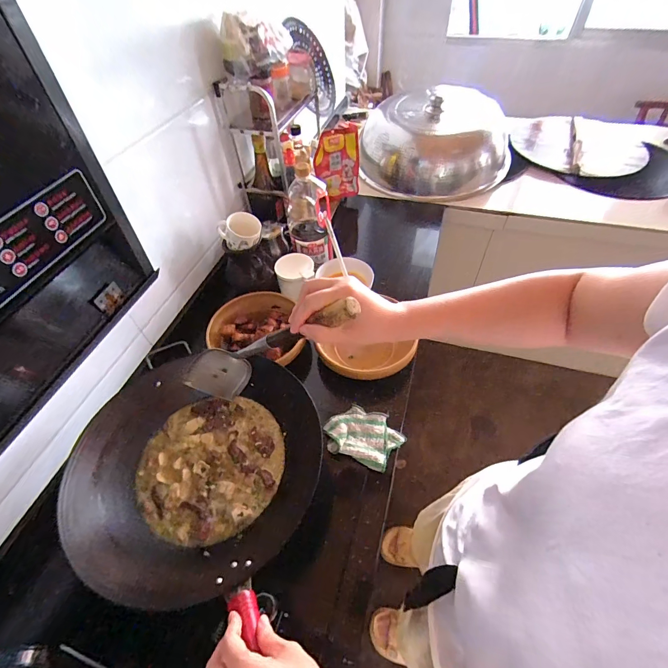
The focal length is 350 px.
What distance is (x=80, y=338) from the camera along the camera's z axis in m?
0.627

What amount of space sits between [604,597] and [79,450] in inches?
25.08

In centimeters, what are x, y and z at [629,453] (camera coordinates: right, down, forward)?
(19.1, 7.7, 22.5)

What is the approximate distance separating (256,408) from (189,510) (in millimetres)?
187

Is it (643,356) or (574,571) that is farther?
(643,356)

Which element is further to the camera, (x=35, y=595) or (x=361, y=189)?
(x=361, y=189)

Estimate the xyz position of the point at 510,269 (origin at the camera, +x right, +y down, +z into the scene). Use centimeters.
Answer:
(68.3, -25.2, 135.1)

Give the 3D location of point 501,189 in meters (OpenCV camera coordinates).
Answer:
(0.602, -0.523, 1.257)

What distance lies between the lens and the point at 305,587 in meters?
1.196

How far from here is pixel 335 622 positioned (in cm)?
116.4

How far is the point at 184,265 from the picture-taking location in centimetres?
85.3

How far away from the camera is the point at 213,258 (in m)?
0.937

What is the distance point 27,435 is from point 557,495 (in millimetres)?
812

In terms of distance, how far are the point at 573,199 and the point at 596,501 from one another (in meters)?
1.337

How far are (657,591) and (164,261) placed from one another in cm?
89.5

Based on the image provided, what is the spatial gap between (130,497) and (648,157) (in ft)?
6.204

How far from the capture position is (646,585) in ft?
0.598

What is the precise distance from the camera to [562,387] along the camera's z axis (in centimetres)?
136.1

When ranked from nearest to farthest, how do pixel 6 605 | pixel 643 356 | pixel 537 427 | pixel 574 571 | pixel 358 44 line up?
pixel 574 571, pixel 643 356, pixel 6 605, pixel 537 427, pixel 358 44

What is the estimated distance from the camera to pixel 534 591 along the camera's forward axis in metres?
0.246

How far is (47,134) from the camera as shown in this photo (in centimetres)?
43.3

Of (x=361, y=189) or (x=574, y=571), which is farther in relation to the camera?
(x=361, y=189)

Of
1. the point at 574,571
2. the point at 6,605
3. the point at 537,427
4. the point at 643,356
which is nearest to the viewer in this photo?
the point at 574,571
